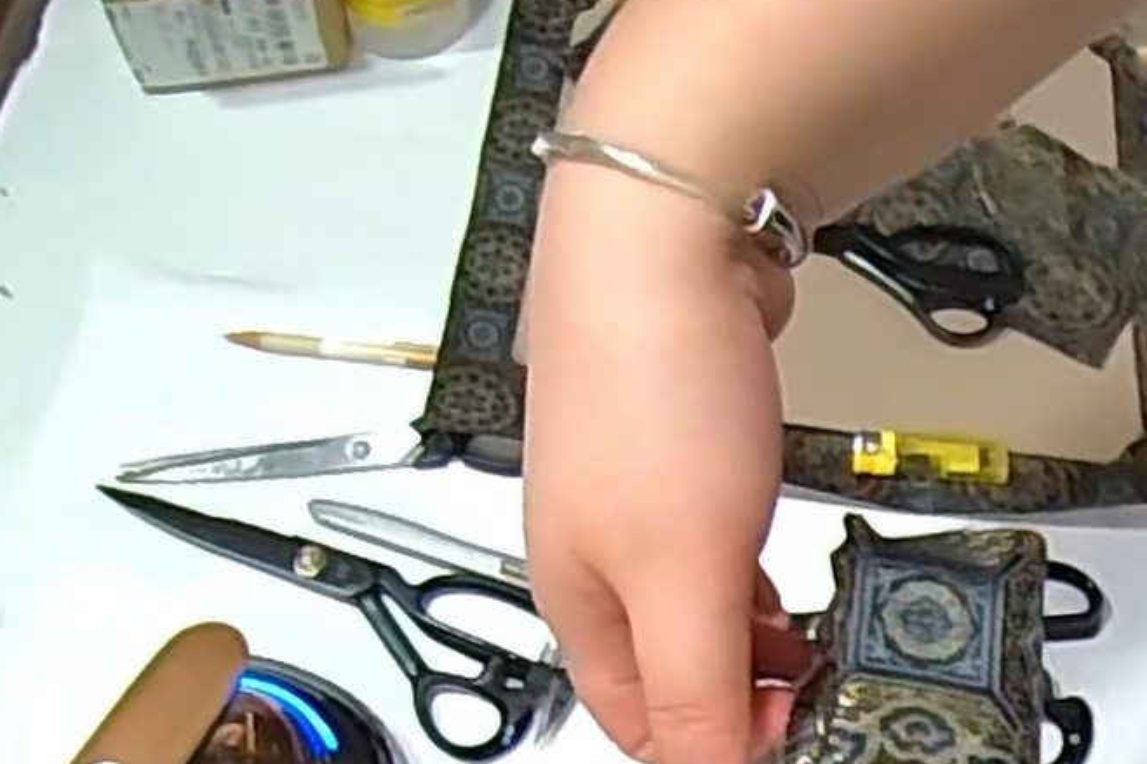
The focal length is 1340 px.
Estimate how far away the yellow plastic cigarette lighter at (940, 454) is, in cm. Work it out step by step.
Endpoints: (850, 452), (1009, 461)
Actual span: about 8.1 cm
Apparent span = sqrt((1009 - 850)^2 + (461 - 452)^2) = 159 px
Depth = focal length * actual span / apparent span = 1340 * 8.1 / 159 = 68.3 cm
